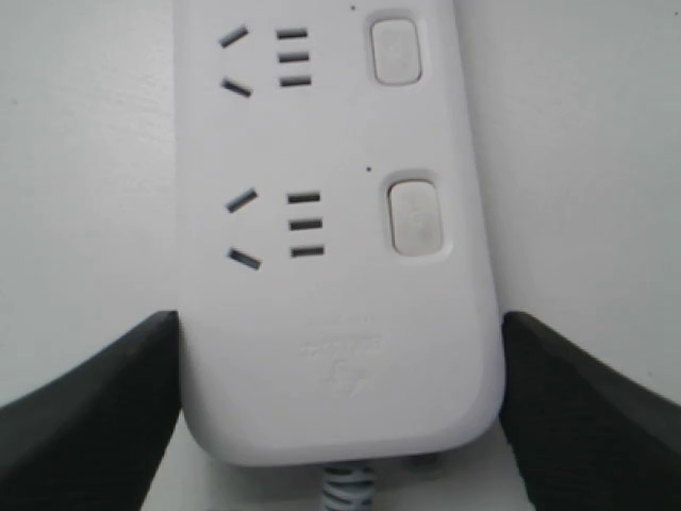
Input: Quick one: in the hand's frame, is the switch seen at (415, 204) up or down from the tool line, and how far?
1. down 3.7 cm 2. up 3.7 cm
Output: 2
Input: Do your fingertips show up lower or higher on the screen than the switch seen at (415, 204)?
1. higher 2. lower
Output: 2
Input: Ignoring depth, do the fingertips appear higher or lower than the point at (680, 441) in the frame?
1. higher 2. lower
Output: 1
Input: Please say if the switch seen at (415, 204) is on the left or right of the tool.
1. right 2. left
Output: 1
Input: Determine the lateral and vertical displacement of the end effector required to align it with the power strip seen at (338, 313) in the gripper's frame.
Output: Left 0.2 cm, up 1.7 cm
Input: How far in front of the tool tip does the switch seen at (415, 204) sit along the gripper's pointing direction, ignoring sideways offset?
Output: 0.9 cm
